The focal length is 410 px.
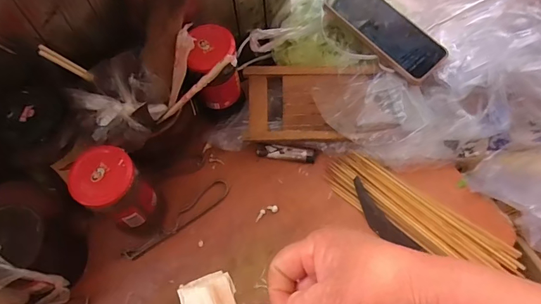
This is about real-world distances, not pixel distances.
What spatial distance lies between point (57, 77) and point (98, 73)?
0.044 metres

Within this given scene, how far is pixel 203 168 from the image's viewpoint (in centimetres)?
54.5

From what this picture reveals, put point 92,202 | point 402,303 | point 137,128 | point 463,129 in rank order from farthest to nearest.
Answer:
point 463,129 → point 137,128 → point 92,202 → point 402,303

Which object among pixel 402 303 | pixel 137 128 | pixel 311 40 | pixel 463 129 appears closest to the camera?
pixel 402 303

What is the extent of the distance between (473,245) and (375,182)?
133 millimetres

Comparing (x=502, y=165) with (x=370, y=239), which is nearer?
(x=370, y=239)

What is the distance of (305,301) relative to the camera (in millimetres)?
261

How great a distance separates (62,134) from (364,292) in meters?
0.353

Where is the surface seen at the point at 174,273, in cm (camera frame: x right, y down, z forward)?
(-11.6, 14.7, 49.2)

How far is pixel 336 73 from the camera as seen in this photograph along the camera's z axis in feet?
1.705

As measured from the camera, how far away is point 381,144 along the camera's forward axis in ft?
1.686

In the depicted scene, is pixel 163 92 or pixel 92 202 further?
pixel 163 92

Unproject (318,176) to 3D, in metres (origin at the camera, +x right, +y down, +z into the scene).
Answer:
(0.063, 0.032, 0.536)

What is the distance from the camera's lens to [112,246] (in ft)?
1.659

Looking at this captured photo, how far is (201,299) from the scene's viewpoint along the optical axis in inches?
10.44

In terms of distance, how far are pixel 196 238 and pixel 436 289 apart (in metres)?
0.323

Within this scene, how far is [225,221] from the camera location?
20.20 inches

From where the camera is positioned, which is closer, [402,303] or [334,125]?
[402,303]

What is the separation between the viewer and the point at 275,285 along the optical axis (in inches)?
11.85

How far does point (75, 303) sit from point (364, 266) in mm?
375

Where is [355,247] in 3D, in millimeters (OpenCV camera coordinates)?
(57, 64, 271)

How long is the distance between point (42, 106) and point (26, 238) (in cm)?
13.8

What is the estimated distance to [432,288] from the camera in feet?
0.832
